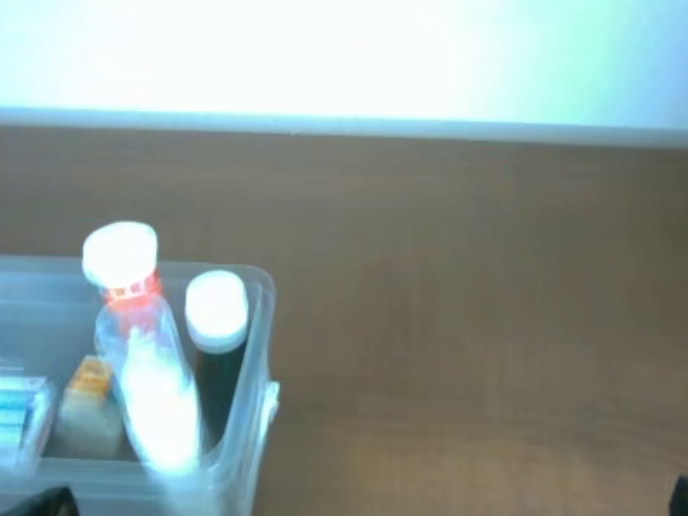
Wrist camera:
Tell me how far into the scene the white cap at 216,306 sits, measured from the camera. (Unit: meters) I'd say 0.278m.
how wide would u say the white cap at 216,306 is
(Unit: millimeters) Just about 30mm.
